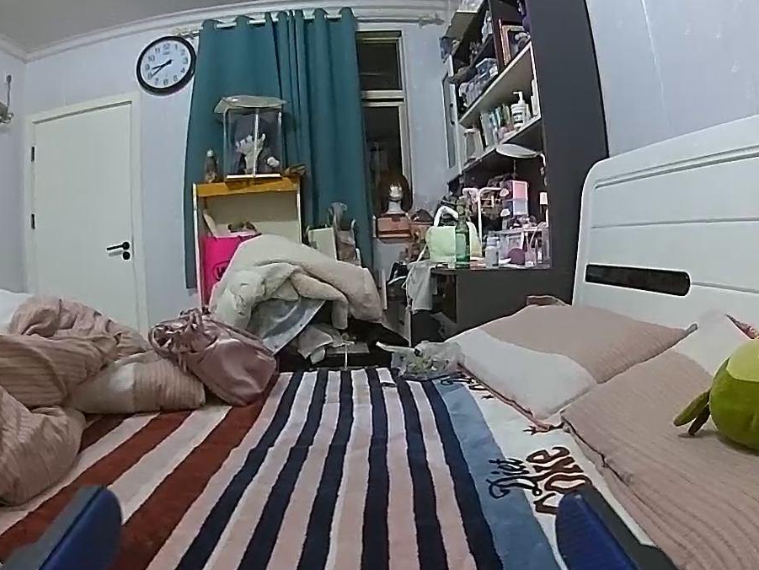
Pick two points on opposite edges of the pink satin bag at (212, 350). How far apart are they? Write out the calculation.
Physical size ≈ 26.8 cm
Opposite edges: (173, 319), (262, 389)
Size in the image = √((262 − 173)² + (389 − 319)²) = 113 px
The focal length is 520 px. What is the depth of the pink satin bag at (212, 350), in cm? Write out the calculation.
Distance = focal length × physical size ÷ size in the image = 520 × 26.8 ÷ 113 = 123.3 cm
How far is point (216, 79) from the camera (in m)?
2.927
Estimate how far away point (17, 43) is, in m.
2.762
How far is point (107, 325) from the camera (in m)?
1.129
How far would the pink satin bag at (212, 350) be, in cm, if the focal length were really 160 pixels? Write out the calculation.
Distance = focal length × physical size ÷ size in the image = 160 × 26.8 ÷ 113 = 37.9 cm
